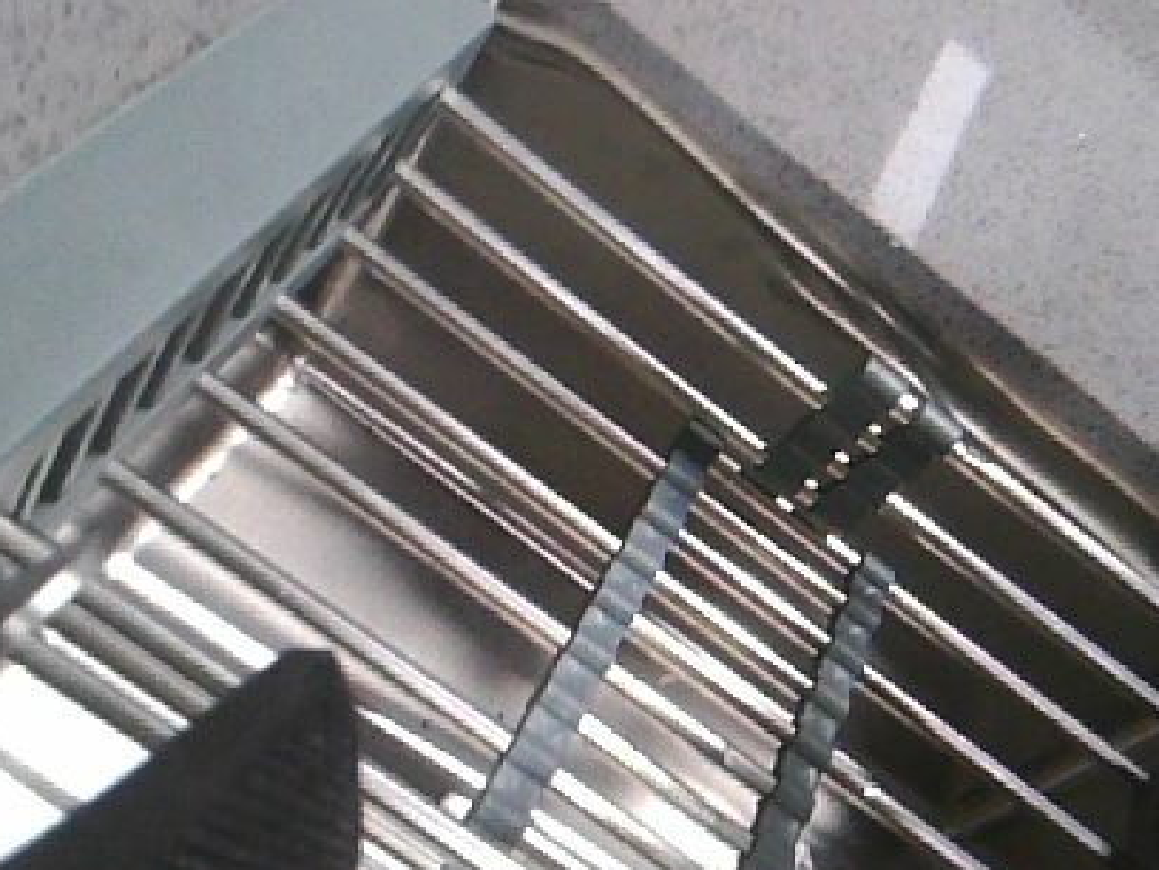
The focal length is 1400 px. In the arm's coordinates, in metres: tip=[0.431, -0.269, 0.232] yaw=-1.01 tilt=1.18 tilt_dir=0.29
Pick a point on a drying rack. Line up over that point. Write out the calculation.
Drying rack: at (751, 450)
Going straight down, the gripper lands: below the image
Error right in the image ≈ 0.125 m
Error up in the image ≈ 0.220 m
Image right, in the arm's axes = (cos(yaw), sin(yaw)) = (cos(-1.01), sin(-1.01)) = (0.532, -0.847)
Image up, in the arm's axes = (-sin(yaw), cos(yaw)) = (0.847, 0.532)
Move = error right × image right + error up × image up = 0.125 × (0.532, -0.847) + 0.220 × (0.847, 0.532) = (0.253, 0.011) m
Target = tip + move = (0.431, -0.269) + (0.253, 0.011) = (0.684, -0.258) m
Length of the move = √(0.253² + 0.011²) = 0.253 m
Lined up before the move (within 0.02 m)? 0.253 ≥ 0.02, so no
